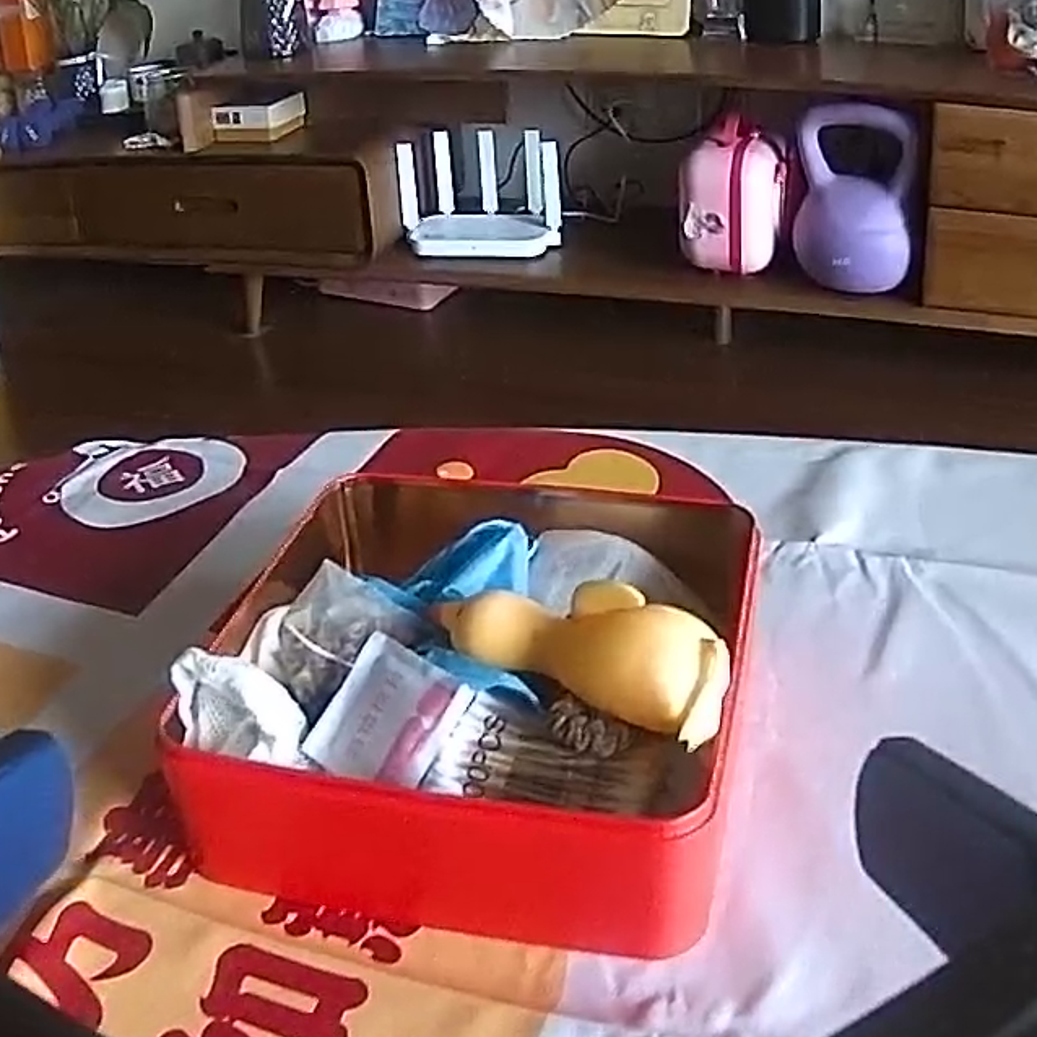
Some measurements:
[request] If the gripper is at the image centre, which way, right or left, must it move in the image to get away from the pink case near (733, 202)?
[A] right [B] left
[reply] [B] left
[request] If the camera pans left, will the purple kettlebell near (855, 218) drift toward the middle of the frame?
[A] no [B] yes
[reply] [A] no
